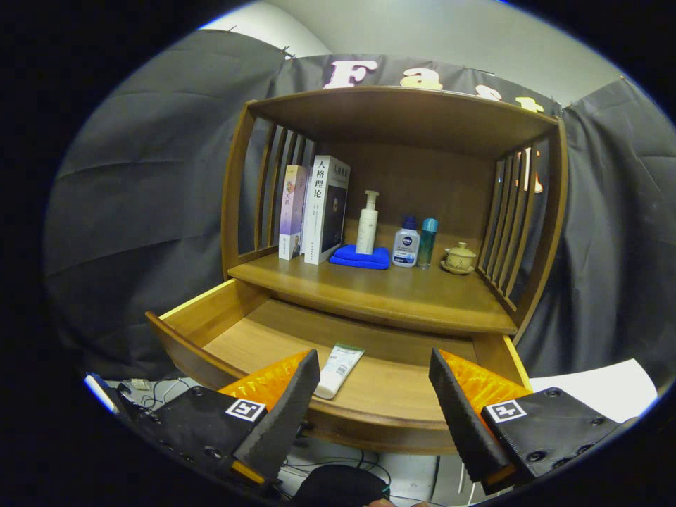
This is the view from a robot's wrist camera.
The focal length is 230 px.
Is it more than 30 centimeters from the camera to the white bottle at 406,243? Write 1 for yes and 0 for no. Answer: 1
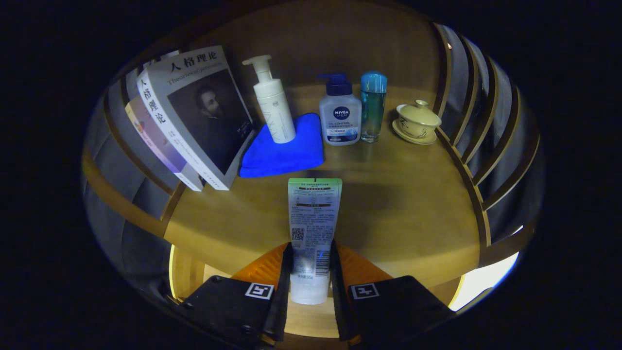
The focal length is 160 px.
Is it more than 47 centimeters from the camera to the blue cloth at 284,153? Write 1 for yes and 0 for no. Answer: 0
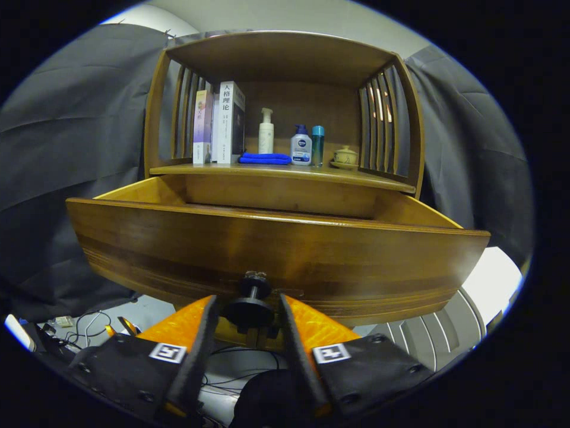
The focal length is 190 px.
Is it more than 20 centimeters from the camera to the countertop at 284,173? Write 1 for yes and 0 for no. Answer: 1
